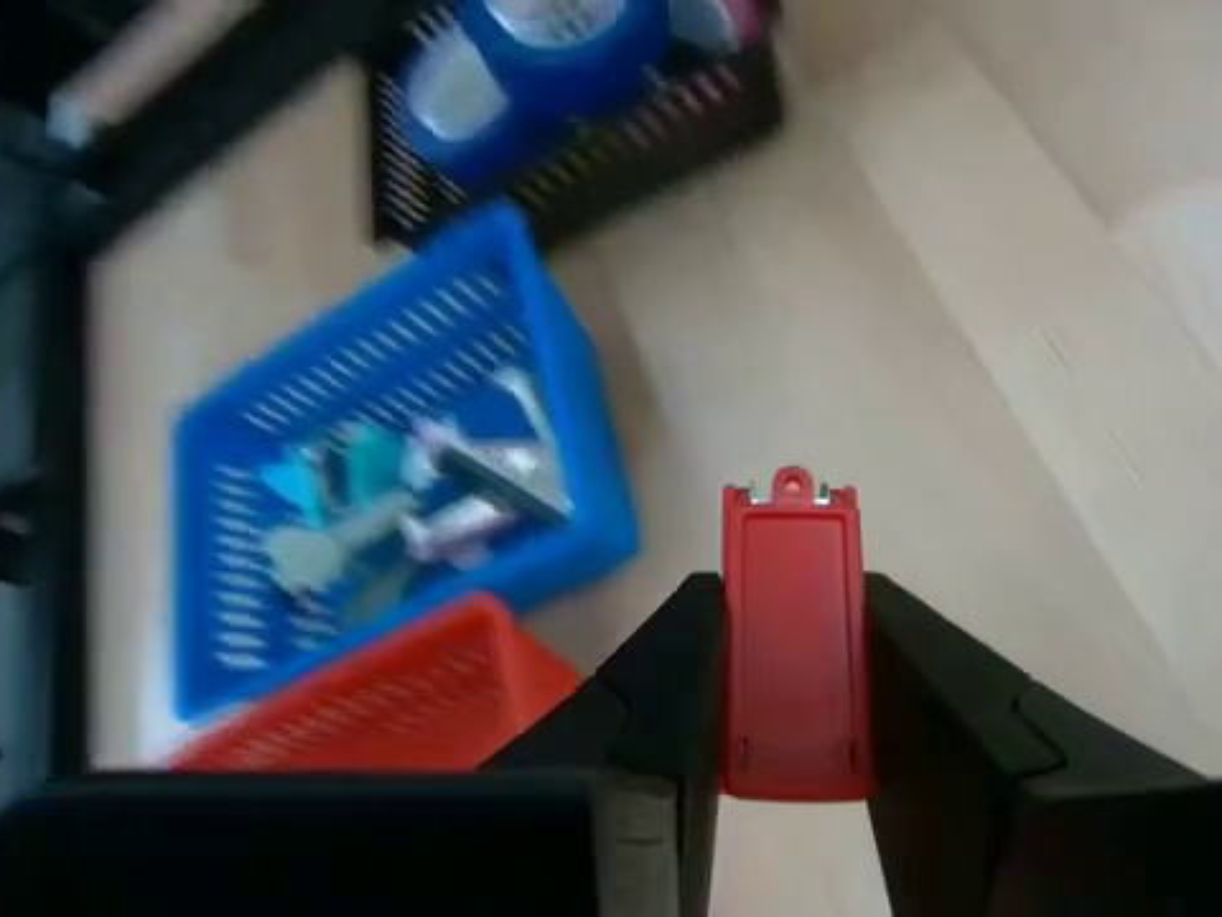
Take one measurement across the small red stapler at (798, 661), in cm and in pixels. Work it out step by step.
True span: about 4.0 cm
Edge pixels: (798, 467), (798, 801)
Span in the image = 801 - 467 = 334 px
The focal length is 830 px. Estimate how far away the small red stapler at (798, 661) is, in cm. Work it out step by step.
Depth = focal length * true span / span in the image = 830 * 4.0 / 334 = 9.9 cm
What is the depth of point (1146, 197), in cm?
22.6
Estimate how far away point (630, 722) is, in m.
0.066
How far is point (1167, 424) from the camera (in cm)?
20.7
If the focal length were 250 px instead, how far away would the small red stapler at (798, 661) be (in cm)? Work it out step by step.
Depth = focal length * true span / span in the image = 250 * 4.0 / 334 = 3.0 cm
